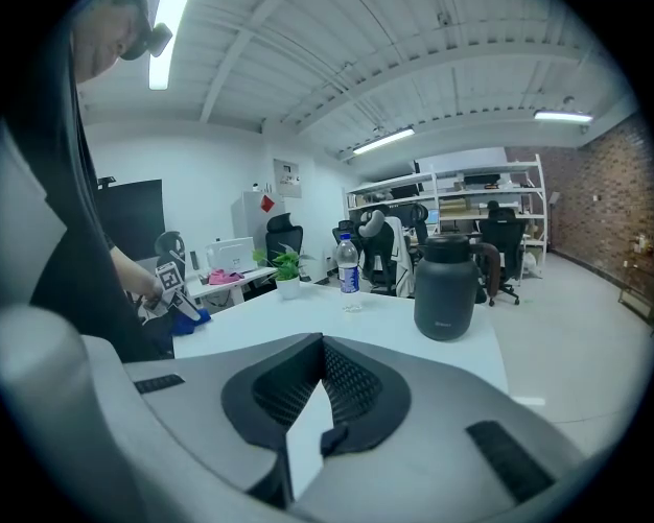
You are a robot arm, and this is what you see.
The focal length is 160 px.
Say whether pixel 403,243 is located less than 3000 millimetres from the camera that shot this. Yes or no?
Yes.
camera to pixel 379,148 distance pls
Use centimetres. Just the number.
317.2
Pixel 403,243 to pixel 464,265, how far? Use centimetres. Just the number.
123.5
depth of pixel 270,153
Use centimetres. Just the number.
200.2
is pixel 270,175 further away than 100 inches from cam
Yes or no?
No.
